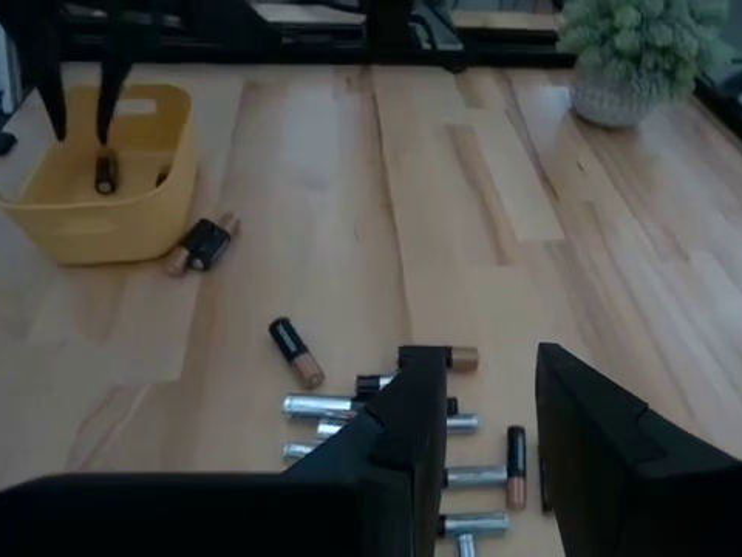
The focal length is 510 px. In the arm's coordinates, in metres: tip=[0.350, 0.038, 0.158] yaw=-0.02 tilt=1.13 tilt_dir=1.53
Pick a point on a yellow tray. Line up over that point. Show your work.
Yellow tray: at (90, 226)
Where the gripper would land: below the image
Gap right in the image ≈ -0.216 m
Gap up in the image ≈ 0.174 m
Image right, in the arm's axes = (cos(yaw), sin(yaw)) = (cos(-0.02), sin(-0.02)) = (1.000, -0.020)
Image up, in the arm's axes = (-sin(yaw), cos(yaw)) = (0.020, 1.000)
Move = gap right × image right + gap up × image up = -0.216 × (1.000, -0.020) + 0.174 × (0.020, 1.000) = (-0.213, 0.178) m
Target = tip + move = (0.350, 0.038) + (-0.213, 0.178) = (0.137, 0.216) m
Distance to move = √((-0.213)² + 0.178²) = 0.278 m
Lined up before moving (within 0.02 m)? 0.278 ≥ 0.02, so no
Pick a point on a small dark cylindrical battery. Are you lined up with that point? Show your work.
Small dark cylindrical battery: at (515, 432)
Where the gripper would land: below the image
Gap right in the image ≈ 0.044 m
Gap up in the image ≈ 0.071 m
Image right, in the arm's axes = (cos(yaw), sin(yaw)) = (cos(-0.02), sin(-0.02)) = (1.000, -0.020)
Image up, in the arm's axes = (-sin(yaw), cos(yaw)) = (0.020, 1.000)
Move = gap right × image right + gap up × image up = 0.044 × (1.000, -0.020) + 0.071 × (0.020, 1.000) = (0.045, 0.070) m
Target = tip + move = (0.350, 0.038) + (0.045, 0.070) = (0.395, 0.108) m
Distance to move = √(0.045² + 0.070²) = 0.083 m
Lined up (within 0.02 m)? 0.083 ≥ 0.02, so no
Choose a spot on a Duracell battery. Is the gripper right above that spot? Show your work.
Duracell battery: at (309, 373)
Where the gripper would land: below the image
Gap right in the image ≈ -0.072 m
Gap up in the image ≈ 0.100 m
Image right, in the arm's axes = (cos(yaw), sin(yaw)) = (cos(-0.02), sin(-0.02)) = (1.000, -0.020)
Image up, in the arm's axes = (-sin(yaw), cos(yaw)) = (0.020, 1.000)
Move = gap right × image right + gap up × image up = -0.072 × (1.000, -0.020) + 0.100 × (0.020, 1.000) = (-0.070, 0.101) m
Target = tip + move = (0.350, 0.038) + (-0.070, 0.101) = (0.280, 0.139) m
Distance to move = √((-0.070)² + 0.101²) = 0.123 m
Lined up (within 0.02 m)? 0.123 ≥ 0.02, so no
